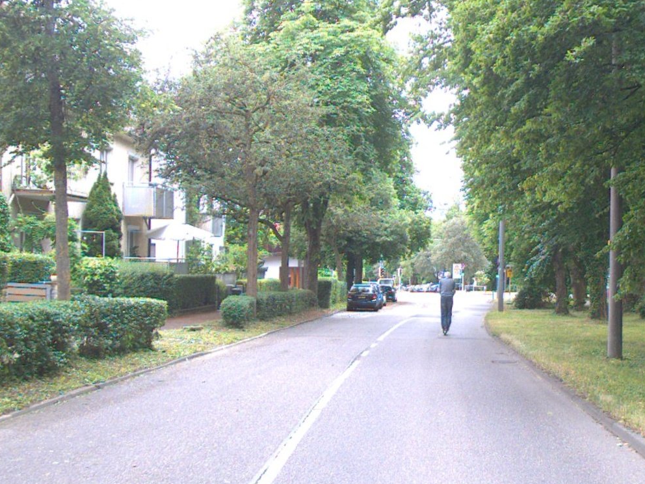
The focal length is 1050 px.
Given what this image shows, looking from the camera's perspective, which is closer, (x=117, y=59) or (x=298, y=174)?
(x=117, y=59)

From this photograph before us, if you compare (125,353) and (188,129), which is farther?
(188,129)

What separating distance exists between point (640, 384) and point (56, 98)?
9692mm

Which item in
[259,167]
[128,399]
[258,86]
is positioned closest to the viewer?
[128,399]

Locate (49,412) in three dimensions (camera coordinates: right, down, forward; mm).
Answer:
(-3104, 1864, 12354)

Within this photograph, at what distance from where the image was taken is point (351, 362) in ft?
65.8

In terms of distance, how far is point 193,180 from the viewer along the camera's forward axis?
3230cm

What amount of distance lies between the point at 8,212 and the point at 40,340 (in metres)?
17.0

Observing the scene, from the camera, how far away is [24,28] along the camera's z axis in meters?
17.1

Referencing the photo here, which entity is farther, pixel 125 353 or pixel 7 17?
pixel 125 353

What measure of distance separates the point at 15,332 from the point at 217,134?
20.1 meters

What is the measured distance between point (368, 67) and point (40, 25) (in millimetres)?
37670

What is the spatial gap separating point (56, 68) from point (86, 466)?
337 inches

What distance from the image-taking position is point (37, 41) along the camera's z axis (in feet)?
52.3

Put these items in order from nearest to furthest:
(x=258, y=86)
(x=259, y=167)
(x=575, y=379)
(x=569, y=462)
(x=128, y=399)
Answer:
1. (x=569, y=462)
2. (x=128, y=399)
3. (x=575, y=379)
4. (x=259, y=167)
5. (x=258, y=86)

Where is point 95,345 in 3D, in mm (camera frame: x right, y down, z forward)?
(-3696, 1623, 17671)

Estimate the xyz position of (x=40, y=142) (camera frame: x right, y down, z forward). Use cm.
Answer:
(-479, -160, 1866)

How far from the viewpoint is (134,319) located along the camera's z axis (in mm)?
19204

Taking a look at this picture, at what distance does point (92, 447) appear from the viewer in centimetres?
981

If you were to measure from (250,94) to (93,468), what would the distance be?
2662 cm

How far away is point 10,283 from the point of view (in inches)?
893

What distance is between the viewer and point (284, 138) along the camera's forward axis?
34.4m

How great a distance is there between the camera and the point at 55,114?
1677 centimetres
